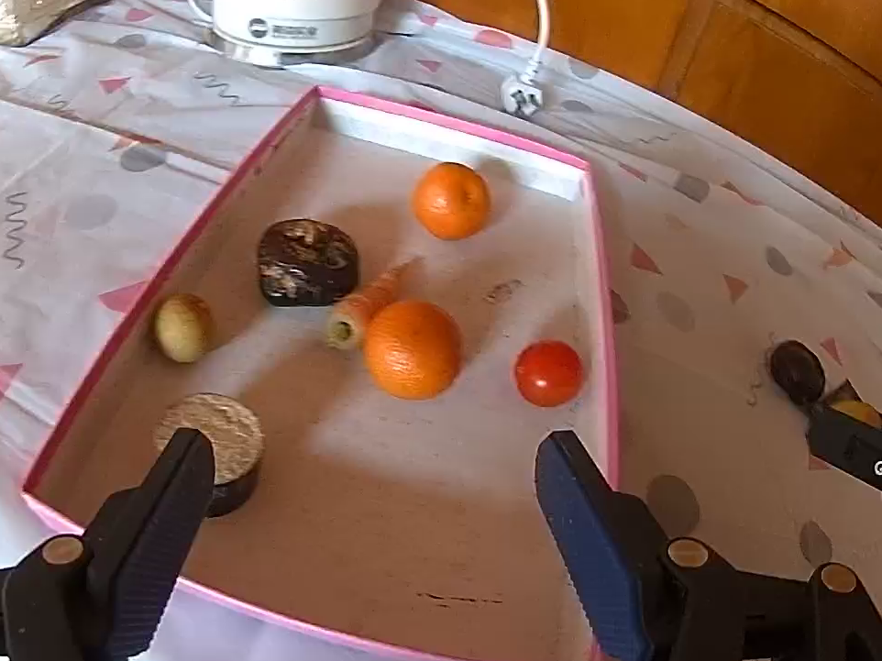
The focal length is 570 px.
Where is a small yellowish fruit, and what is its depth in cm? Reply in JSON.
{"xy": [181, 320], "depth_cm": 20.6}
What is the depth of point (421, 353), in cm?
20.3
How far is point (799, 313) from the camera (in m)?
0.333
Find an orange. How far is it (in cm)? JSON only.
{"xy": [411, 349], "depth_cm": 20.3}
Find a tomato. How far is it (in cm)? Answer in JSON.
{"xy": [548, 369], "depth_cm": 21.9}
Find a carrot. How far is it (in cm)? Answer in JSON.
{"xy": [349, 320], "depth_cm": 22.2}
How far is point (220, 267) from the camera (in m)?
0.258
